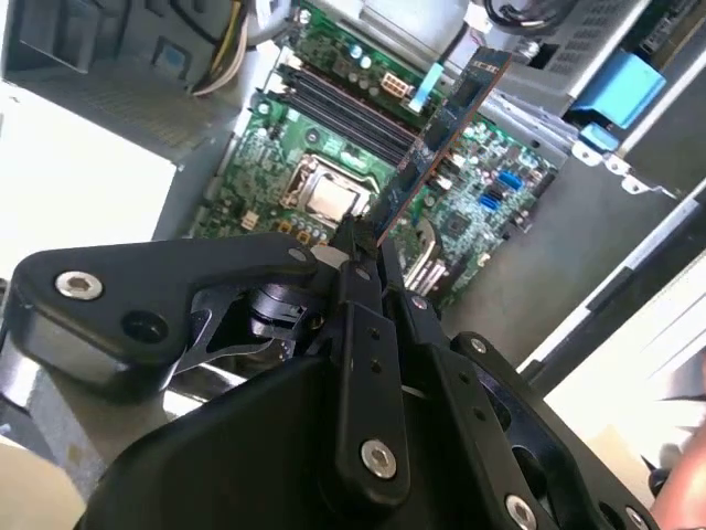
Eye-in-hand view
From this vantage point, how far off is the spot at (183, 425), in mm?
61 mm
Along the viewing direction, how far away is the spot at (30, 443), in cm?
7.4 cm
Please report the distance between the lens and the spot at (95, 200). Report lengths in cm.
22.8 cm
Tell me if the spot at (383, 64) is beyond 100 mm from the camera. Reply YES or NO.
YES
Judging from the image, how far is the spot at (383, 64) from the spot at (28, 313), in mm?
315 mm
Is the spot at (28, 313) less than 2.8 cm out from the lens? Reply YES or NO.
NO
